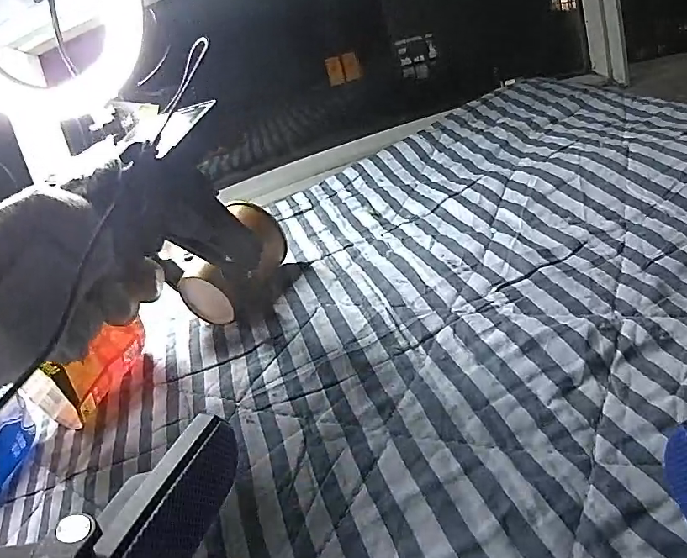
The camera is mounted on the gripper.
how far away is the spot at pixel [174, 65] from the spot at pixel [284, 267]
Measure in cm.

40.1 centimetres

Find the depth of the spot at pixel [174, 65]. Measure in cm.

67.3 centimetres

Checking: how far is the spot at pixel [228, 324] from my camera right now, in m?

0.418 metres

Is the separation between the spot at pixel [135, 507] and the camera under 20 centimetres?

yes

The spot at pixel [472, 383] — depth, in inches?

10.8 inches

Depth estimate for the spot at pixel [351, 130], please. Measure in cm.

78.1 centimetres

